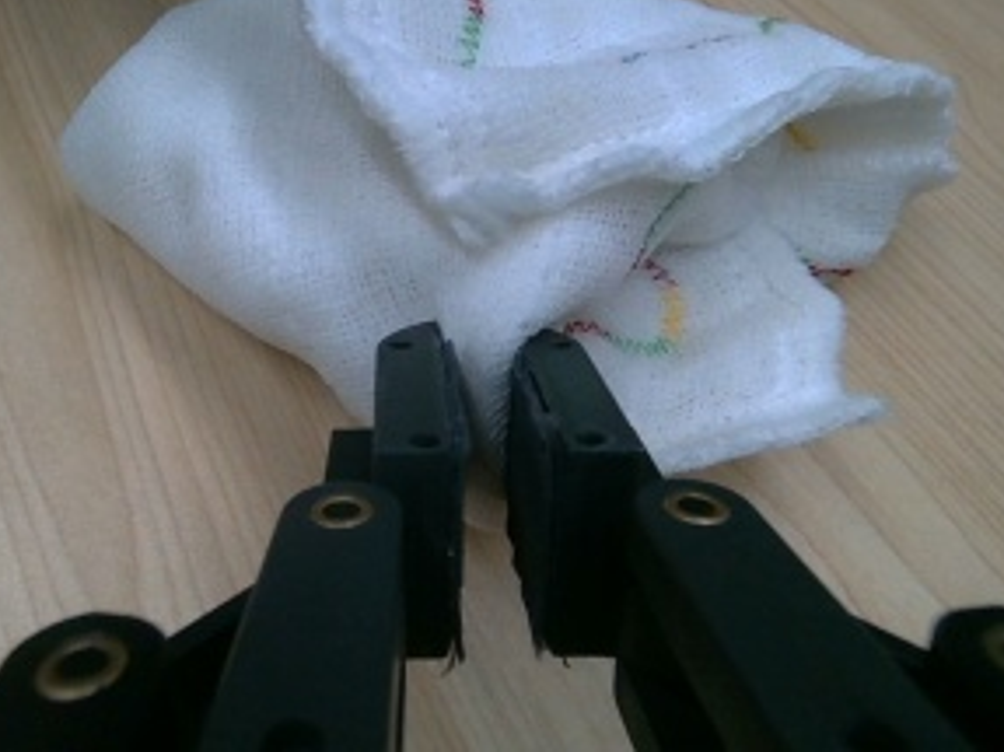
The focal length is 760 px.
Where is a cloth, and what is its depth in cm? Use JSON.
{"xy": [446, 131], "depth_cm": 8.6}
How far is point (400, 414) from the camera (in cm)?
7.7
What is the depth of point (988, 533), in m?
0.137
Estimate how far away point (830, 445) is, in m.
0.144
